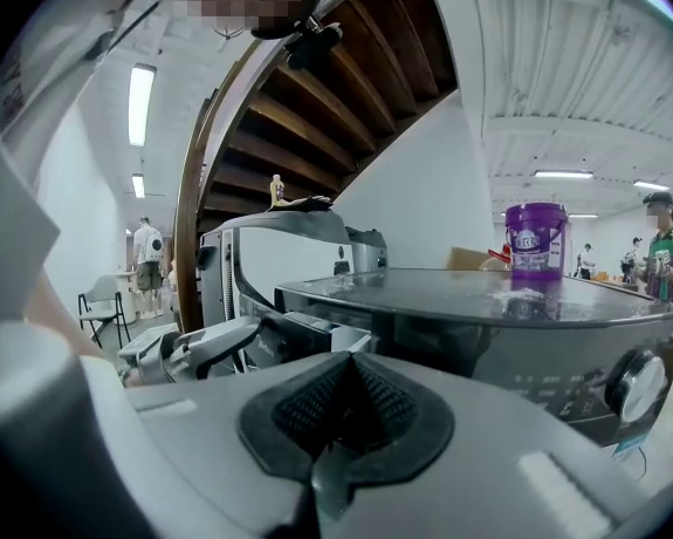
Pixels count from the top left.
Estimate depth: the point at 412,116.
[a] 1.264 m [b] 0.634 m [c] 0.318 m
[a]
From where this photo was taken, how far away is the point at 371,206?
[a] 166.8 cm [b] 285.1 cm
[a]
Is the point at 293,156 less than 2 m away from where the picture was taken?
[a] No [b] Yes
[b]
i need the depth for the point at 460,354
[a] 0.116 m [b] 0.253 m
[a]
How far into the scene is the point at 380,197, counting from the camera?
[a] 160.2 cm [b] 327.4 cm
[a]
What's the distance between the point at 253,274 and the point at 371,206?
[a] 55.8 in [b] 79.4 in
[a]
